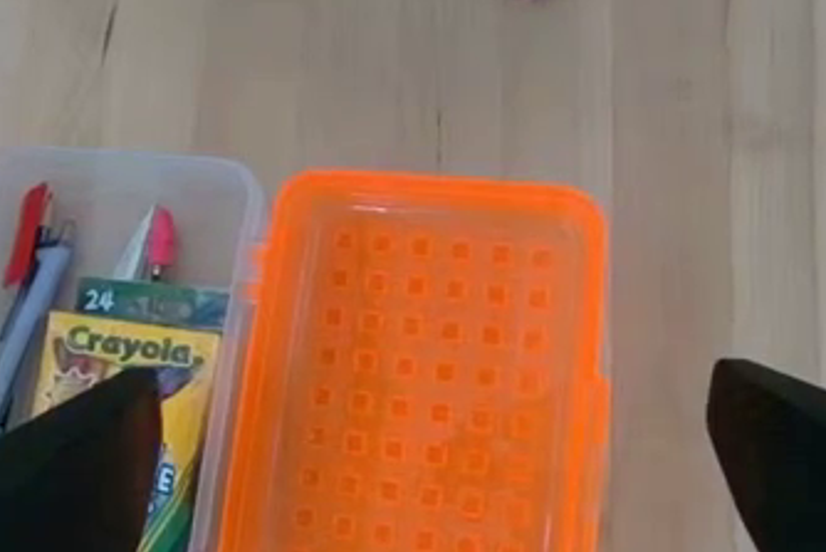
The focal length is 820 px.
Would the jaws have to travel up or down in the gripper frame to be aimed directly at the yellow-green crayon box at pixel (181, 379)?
Down
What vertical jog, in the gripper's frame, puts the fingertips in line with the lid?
Down 0.124 m
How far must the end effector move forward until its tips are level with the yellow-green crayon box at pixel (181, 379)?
Approx. 0.192 m
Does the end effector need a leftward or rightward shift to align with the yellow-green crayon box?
Left
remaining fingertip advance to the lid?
Approx. 0.193 m
